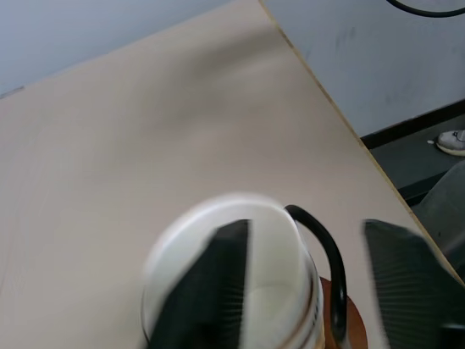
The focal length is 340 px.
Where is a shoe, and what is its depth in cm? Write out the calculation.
Pixel: (454, 143)
Opposite edges: (456, 130), (456, 155)
Size in pixels = 155 - 130 = 25 px
Actual size ≈ 9.2 cm
Depth = focal length × actual size / size in pixels = 340 × 9.2 / 25 = 125.1 cm
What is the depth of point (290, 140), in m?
0.357
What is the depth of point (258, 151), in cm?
35.8
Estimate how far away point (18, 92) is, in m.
0.601
